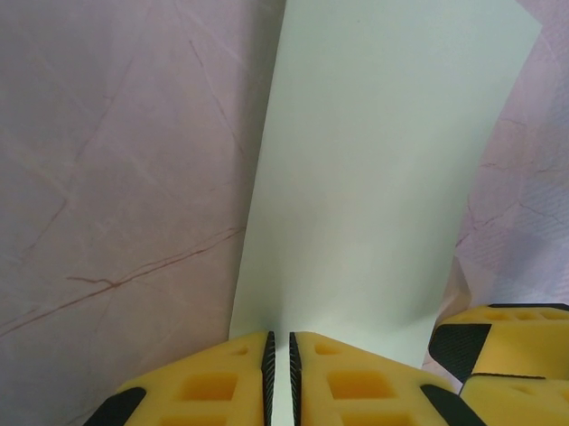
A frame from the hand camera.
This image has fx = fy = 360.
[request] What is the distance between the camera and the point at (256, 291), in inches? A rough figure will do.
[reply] The point at (256, 291) sits about 3 in away.
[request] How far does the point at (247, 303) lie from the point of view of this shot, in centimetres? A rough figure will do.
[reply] Maybe 8 cm.
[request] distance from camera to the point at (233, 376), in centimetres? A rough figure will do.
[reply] Its depth is about 7 cm.
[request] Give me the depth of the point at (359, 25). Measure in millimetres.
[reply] It's roughly 77 mm from the lens.
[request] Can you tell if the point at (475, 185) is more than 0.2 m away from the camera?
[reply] No.
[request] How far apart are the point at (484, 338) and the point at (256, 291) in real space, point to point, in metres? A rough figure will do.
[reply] It comes to 0.12 m.
